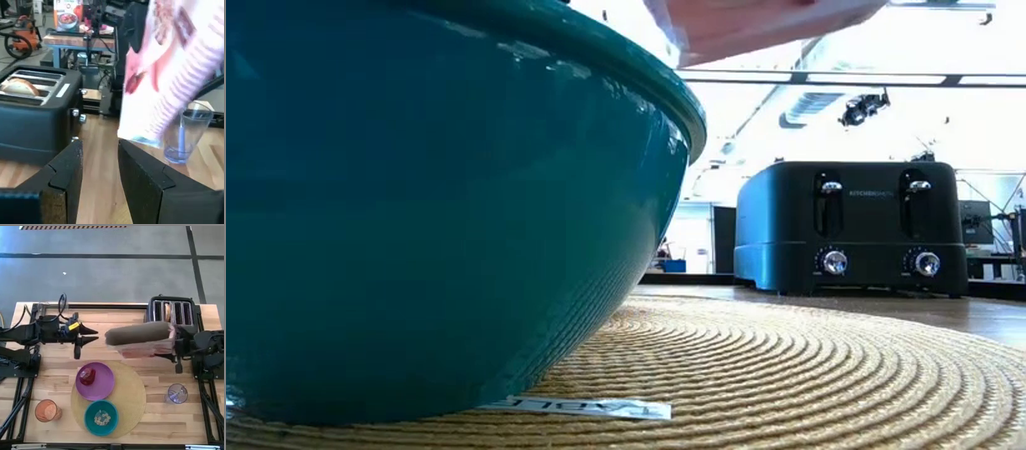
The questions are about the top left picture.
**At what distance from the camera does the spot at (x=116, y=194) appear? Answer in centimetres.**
44.1 cm from the camera.

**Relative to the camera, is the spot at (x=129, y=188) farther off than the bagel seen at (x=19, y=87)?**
No.

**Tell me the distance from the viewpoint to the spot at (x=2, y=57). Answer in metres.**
3.574 m from the camera.

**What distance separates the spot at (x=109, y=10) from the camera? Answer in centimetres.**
It's 34.8 cm away.

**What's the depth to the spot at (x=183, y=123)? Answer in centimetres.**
Maybe 49.0 cm.

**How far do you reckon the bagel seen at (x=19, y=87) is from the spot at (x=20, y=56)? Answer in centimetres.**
I'd say 353.6 cm.

